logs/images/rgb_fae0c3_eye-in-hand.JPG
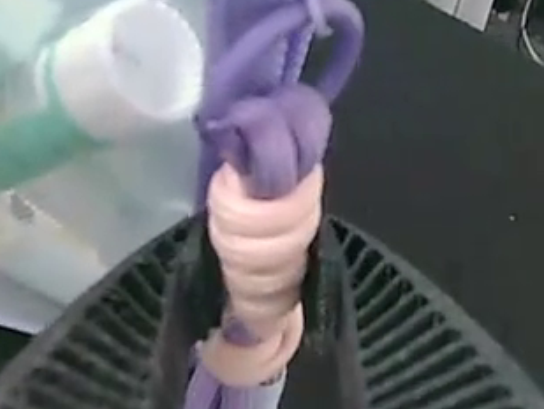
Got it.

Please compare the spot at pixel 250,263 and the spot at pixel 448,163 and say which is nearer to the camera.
the spot at pixel 250,263
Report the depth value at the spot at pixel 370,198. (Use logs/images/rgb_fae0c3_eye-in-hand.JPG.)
0.31 metres
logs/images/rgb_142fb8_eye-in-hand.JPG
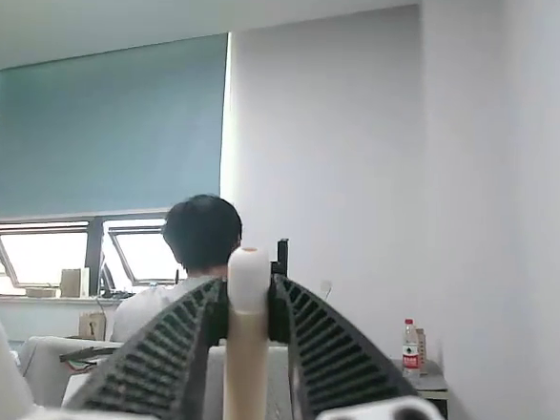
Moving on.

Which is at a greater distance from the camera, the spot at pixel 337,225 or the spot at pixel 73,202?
the spot at pixel 73,202
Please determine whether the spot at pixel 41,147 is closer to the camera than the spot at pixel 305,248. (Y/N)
N
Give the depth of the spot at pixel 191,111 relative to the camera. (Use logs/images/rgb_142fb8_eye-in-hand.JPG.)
2.41 metres
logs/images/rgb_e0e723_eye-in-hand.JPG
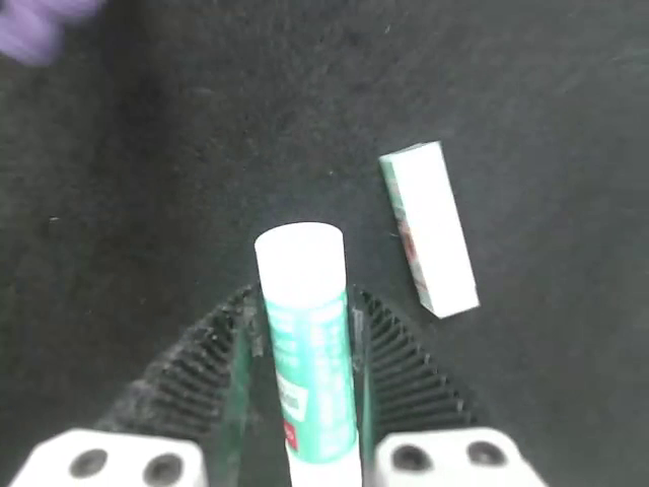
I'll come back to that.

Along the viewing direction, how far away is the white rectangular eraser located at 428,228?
0.18 metres
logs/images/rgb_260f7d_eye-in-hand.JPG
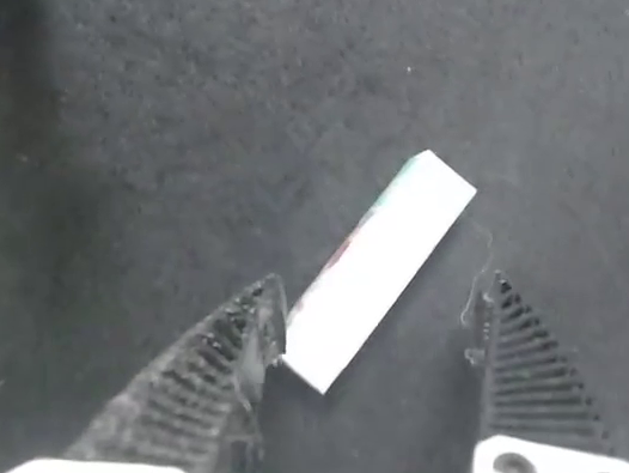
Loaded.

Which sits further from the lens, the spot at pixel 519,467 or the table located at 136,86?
the table located at 136,86
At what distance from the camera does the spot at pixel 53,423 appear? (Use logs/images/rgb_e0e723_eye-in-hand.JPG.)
0.19 metres
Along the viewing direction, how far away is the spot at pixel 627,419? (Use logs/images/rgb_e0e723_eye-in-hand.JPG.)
0.22 metres
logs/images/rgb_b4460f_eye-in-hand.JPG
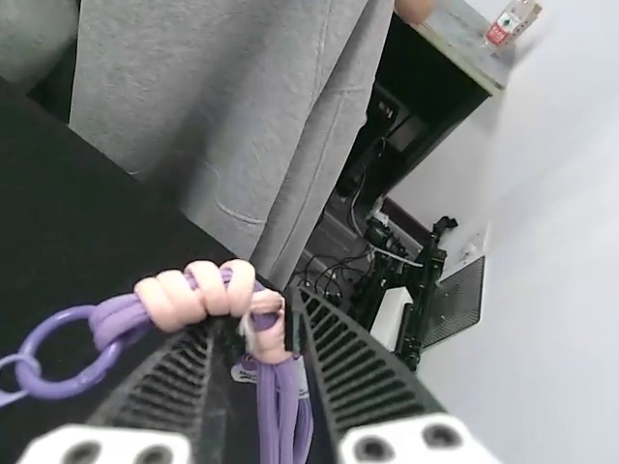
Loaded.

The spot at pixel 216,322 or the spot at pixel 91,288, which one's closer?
the spot at pixel 216,322
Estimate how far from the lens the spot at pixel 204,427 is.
0.08 metres
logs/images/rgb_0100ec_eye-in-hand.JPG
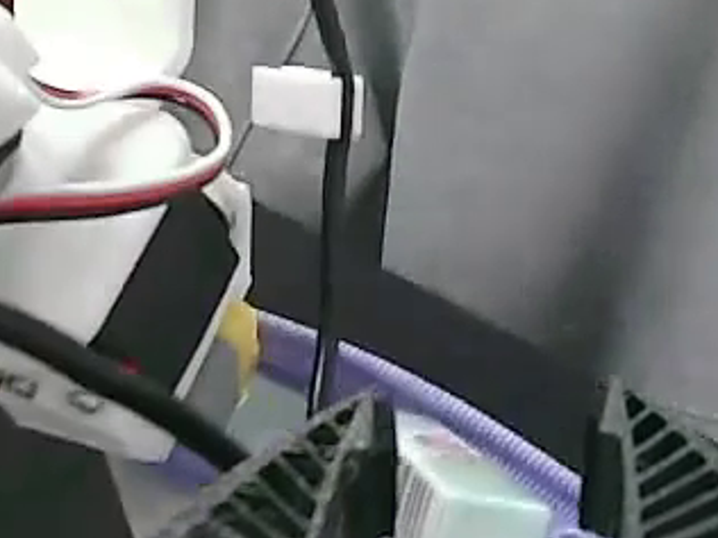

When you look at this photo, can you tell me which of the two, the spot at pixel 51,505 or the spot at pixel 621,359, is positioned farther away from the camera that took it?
the spot at pixel 621,359
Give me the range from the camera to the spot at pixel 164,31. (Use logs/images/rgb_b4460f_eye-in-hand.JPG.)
0.41 metres
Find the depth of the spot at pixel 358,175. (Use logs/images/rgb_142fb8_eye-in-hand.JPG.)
2.01 metres
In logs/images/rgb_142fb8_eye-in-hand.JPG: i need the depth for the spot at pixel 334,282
1.93 metres
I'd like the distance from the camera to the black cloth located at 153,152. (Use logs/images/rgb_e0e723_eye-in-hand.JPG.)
0.17 metres
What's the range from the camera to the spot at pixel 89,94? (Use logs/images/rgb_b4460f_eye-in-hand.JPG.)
0.44 metres
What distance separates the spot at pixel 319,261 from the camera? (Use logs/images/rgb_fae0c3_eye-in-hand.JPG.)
0.12 metres
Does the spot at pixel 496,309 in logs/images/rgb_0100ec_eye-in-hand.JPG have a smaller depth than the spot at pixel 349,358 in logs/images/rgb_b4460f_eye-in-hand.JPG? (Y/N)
N
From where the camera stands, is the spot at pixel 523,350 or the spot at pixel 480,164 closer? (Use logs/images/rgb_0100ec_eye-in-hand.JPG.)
the spot at pixel 523,350
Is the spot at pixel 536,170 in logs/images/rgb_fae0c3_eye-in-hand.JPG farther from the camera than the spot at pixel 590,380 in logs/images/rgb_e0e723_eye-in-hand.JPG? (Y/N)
Y
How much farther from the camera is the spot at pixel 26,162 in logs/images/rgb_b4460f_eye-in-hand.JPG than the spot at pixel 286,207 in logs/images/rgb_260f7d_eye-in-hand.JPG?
0.19 metres
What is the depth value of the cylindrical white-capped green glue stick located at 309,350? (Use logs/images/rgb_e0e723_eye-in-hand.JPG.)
0.12 metres
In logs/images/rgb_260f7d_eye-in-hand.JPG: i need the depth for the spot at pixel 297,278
0.16 metres
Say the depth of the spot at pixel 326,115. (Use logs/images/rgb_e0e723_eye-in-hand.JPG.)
0.17 metres
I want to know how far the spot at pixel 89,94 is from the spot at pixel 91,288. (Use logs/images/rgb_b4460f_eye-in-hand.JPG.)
0.22 metres
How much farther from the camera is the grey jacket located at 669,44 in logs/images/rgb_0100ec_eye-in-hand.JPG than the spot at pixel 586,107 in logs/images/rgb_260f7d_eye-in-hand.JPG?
0.39 metres
